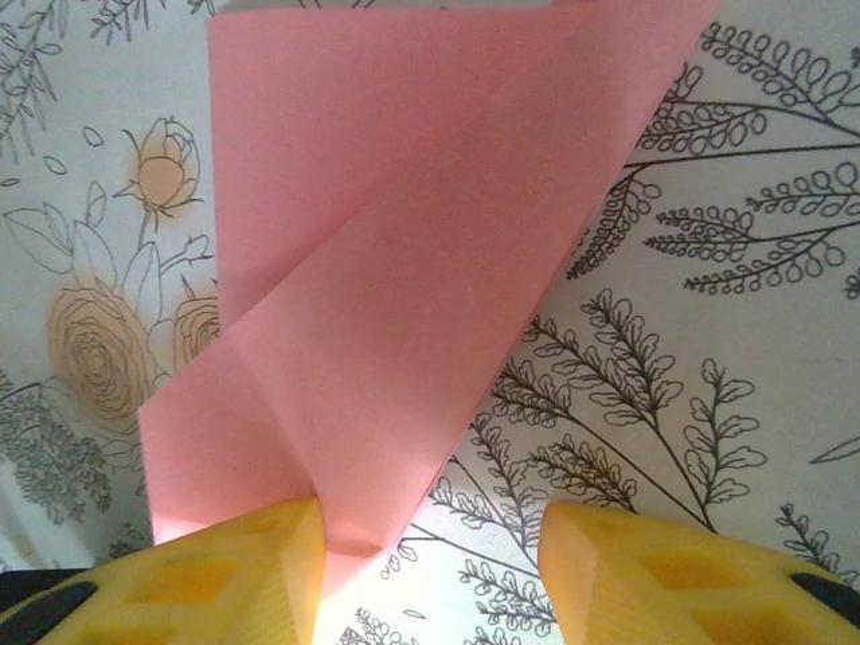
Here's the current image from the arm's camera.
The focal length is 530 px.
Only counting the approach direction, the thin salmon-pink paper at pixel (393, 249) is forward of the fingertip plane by 11 millimetres.
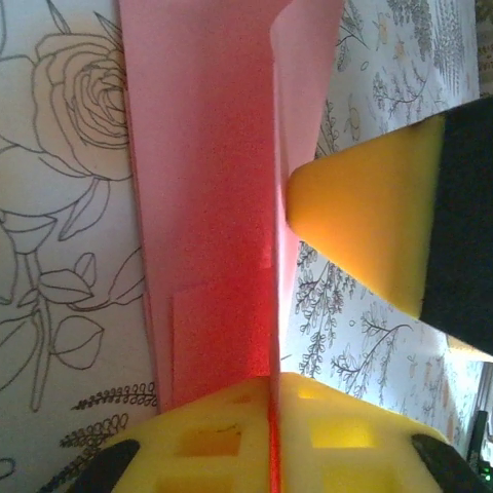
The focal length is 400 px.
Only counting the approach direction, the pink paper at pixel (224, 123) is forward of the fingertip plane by 28 millimetres.
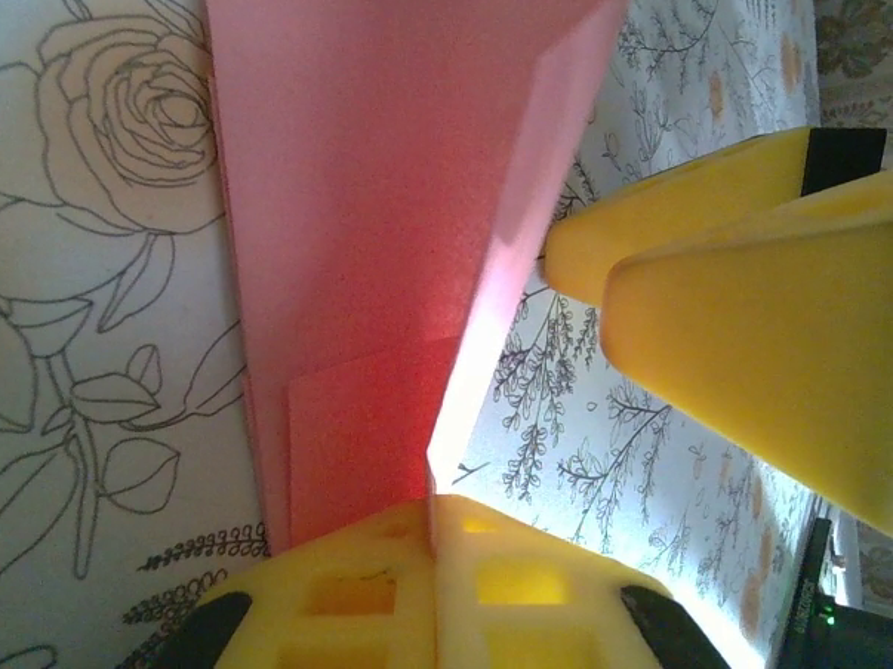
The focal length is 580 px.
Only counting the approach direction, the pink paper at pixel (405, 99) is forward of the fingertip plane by 36 millimetres.
